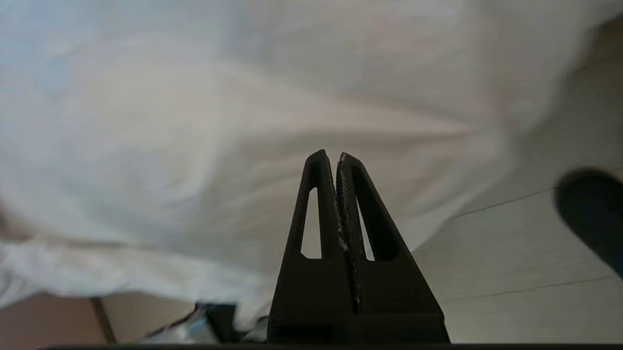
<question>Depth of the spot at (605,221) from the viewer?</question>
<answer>~62.2 centimeters.</answer>
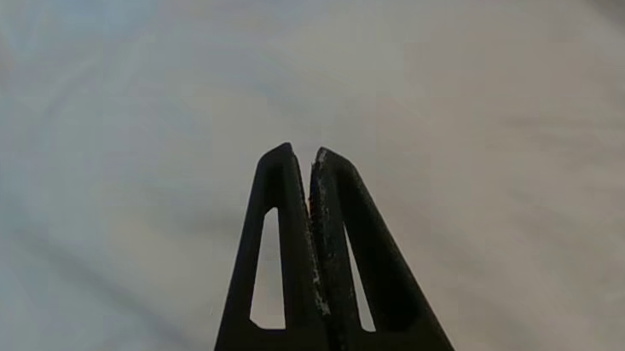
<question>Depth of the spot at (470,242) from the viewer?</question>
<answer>~24.4 centimeters.</answer>
